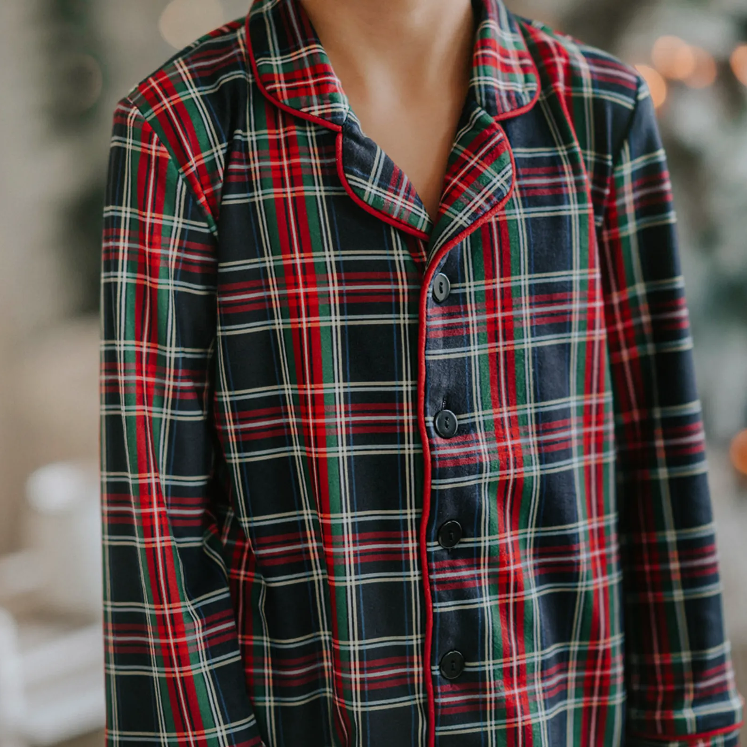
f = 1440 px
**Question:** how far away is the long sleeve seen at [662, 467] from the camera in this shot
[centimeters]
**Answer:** 98.5 cm

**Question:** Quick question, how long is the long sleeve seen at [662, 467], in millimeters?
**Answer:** 450 mm

